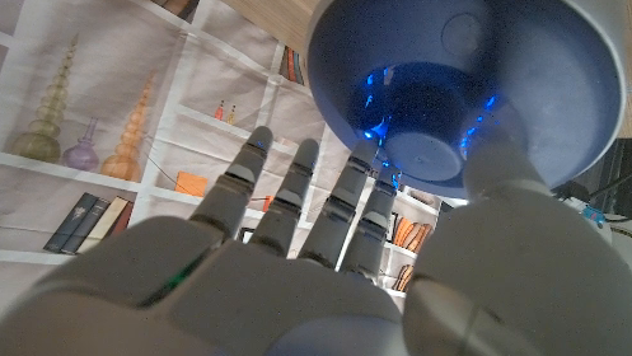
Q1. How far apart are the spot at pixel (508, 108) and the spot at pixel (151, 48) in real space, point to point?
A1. 64.7cm

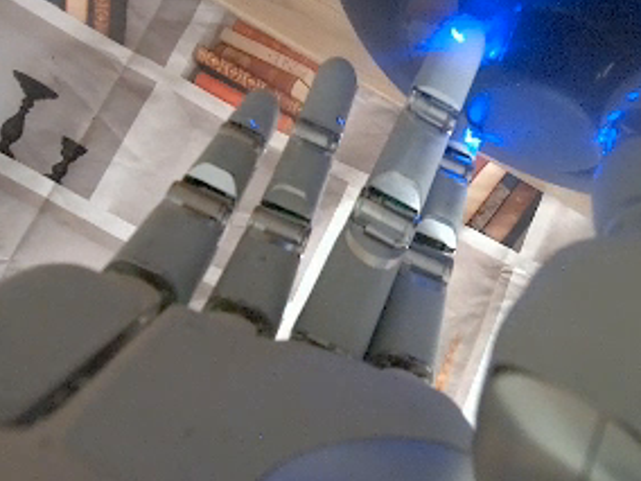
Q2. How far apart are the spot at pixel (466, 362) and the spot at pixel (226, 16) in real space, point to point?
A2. 43.3cm

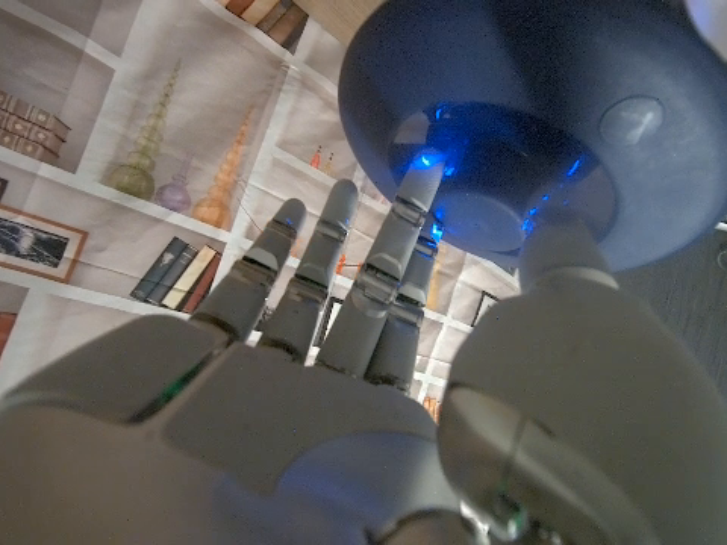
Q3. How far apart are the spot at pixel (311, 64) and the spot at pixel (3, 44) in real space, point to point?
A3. 40.6cm

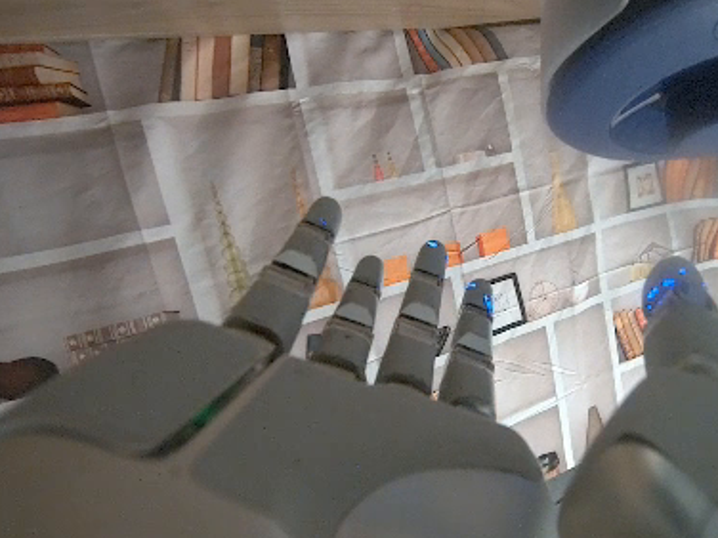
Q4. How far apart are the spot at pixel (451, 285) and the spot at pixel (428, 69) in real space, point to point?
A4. 34.8cm

